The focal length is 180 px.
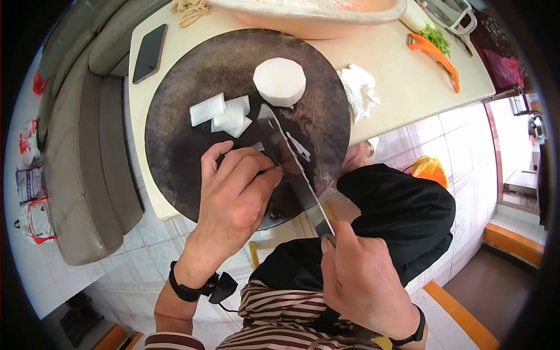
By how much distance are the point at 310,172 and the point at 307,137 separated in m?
0.044

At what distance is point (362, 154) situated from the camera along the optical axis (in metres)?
0.496

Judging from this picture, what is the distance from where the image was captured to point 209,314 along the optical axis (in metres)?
0.888

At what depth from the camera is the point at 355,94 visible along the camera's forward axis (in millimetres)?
232

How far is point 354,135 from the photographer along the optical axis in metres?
0.252

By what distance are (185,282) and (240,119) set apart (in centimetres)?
22.5

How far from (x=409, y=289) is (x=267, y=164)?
1.281 m

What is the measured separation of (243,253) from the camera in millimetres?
772

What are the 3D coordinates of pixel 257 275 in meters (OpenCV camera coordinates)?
(-0.045, 0.190, 0.339)

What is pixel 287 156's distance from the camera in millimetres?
220

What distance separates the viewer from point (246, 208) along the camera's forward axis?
155 millimetres

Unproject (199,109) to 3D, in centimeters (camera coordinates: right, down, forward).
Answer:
(-10.6, -10.1, 20.9)

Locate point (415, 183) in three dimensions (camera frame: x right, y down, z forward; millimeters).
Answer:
(246, -1, 254)

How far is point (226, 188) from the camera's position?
0.160 m

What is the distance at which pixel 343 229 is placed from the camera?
143mm

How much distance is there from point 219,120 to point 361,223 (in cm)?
31.2

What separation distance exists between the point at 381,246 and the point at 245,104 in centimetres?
21.5
